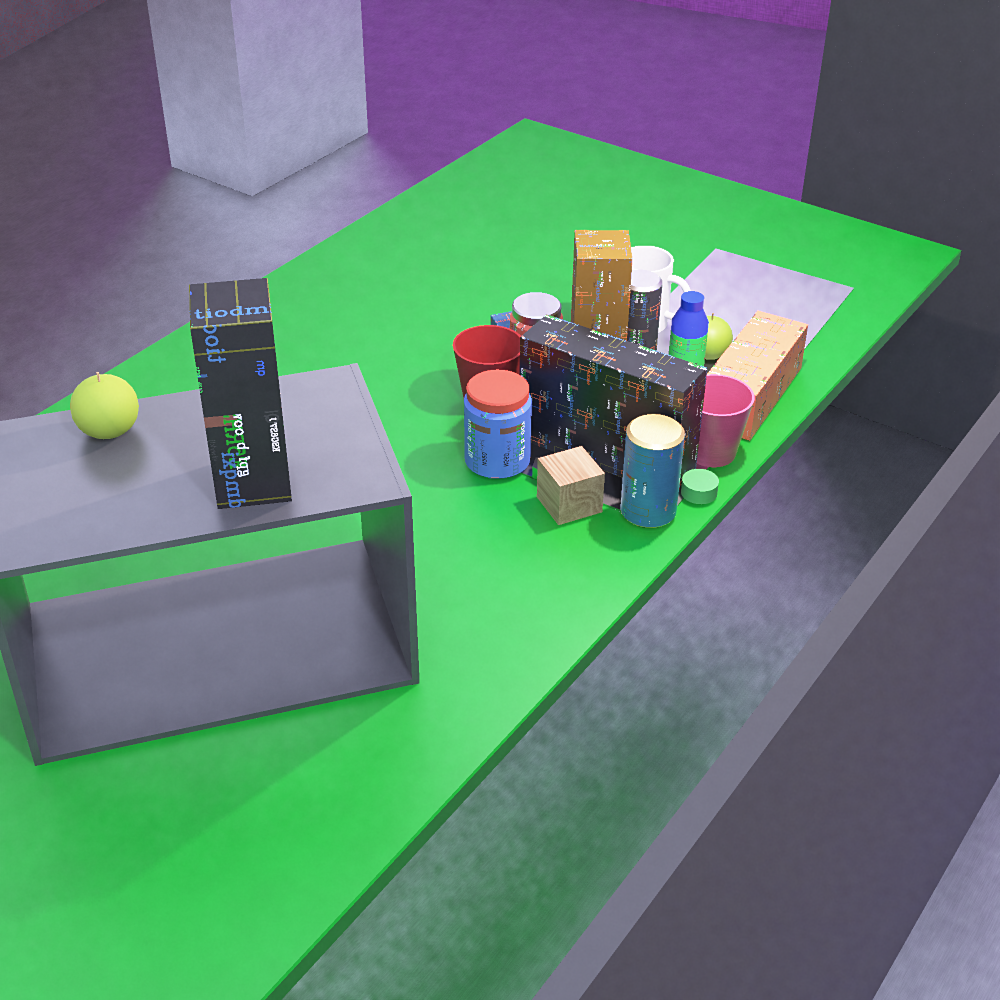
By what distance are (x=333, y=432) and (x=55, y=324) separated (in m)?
1.980

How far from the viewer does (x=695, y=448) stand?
1.742m

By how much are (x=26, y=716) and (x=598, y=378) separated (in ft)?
2.424

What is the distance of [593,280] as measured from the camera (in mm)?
1774

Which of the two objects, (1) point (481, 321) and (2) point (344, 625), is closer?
(2) point (344, 625)

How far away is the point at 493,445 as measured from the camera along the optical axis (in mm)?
1720

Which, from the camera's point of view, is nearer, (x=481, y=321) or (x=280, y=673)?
(x=280, y=673)

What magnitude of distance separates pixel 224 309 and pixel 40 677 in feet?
1.633

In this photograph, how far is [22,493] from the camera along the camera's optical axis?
1.340 meters

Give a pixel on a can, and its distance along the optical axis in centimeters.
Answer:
[652,470], 163.0 centimeters

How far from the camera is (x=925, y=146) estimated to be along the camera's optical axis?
2550 millimetres

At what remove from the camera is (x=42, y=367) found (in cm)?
306.0

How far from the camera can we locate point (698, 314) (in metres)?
1.862

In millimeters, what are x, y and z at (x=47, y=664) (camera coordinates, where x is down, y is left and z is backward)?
(171, 471, -1504)

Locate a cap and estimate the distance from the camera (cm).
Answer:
[699,486], 171.7 cm

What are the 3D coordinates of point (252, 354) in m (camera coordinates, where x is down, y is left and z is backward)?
(-0.124, 0.210, -1.227)

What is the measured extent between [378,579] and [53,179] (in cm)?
254.0

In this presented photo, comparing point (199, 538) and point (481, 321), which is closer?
point (199, 538)

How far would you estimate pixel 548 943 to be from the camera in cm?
197.5
